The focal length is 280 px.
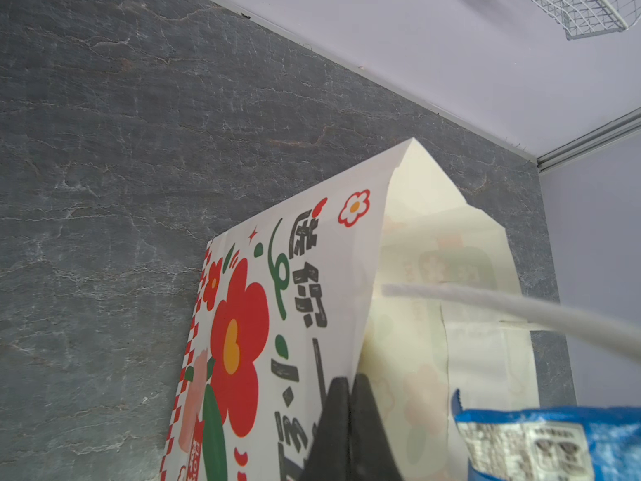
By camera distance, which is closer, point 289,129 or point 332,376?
point 332,376

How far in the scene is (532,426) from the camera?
96 mm

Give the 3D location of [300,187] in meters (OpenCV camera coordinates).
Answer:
(-0.027, -0.074, 0.417)

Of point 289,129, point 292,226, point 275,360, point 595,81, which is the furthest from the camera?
point 595,81

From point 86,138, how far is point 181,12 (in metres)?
0.222

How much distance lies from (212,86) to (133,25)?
111mm

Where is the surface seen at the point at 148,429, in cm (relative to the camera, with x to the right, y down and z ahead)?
(-16.7, 17.4, 29.4)

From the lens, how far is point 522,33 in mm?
448

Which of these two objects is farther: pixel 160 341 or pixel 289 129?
pixel 289 129

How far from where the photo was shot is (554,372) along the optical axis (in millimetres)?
542

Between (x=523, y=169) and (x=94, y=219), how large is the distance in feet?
2.791

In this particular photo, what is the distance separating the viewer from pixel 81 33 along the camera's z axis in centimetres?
35.6

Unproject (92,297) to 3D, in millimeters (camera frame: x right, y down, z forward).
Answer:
(-227, 54, 303)

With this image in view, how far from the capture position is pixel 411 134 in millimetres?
535

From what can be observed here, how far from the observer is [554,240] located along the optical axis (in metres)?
0.686

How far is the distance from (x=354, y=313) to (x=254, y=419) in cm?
7.4

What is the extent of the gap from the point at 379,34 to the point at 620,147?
0.628 meters

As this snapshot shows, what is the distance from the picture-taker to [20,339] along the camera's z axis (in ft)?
0.913

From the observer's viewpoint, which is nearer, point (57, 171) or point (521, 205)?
point (57, 171)

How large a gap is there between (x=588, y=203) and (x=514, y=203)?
0.214 meters

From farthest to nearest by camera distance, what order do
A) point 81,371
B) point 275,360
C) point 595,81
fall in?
point 595,81
point 81,371
point 275,360

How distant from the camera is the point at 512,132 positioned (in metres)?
0.660

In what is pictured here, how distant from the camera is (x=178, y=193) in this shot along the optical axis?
1.162 feet
